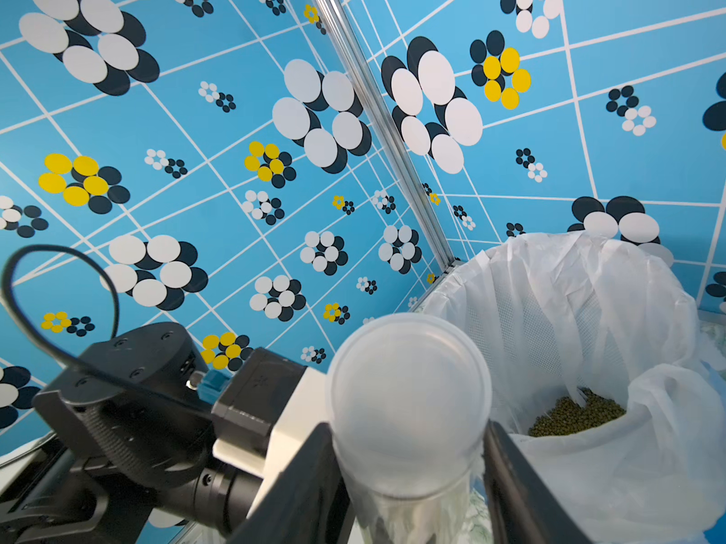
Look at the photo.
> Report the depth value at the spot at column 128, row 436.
I'd estimate 17.8 centimeters.
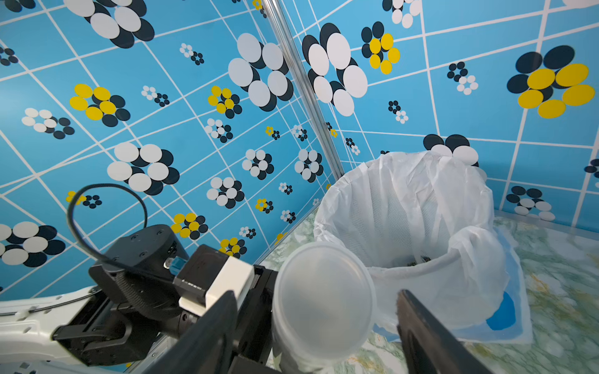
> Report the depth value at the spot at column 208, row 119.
I'd estimate 62.6 centimeters.
